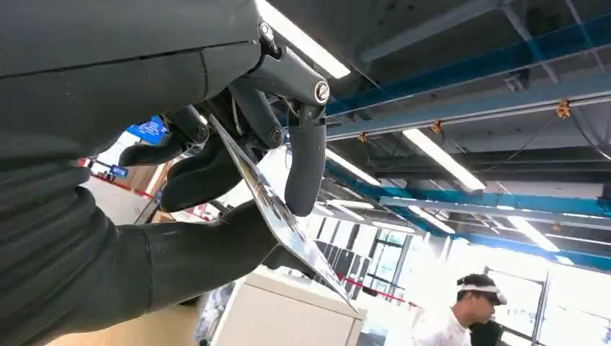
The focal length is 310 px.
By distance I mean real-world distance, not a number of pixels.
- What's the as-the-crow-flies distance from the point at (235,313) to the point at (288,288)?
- 0.065 meters
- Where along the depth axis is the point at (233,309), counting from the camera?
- 0.340 meters
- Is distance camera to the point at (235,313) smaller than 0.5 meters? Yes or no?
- yes
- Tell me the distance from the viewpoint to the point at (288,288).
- 0.369 meters
